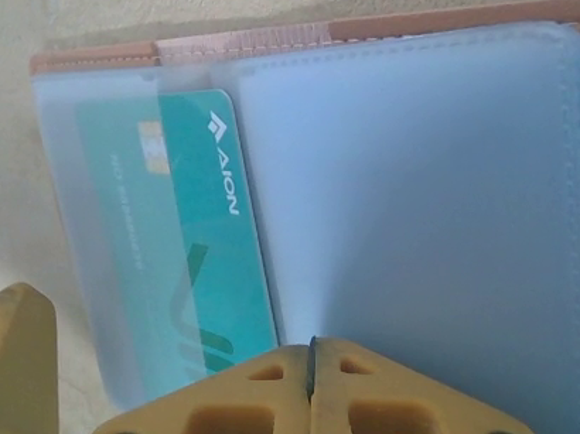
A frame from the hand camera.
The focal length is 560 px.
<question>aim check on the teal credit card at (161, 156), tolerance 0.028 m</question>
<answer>nope</answer>
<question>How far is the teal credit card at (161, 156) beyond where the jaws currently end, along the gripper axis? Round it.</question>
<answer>about 3 cm</answer>
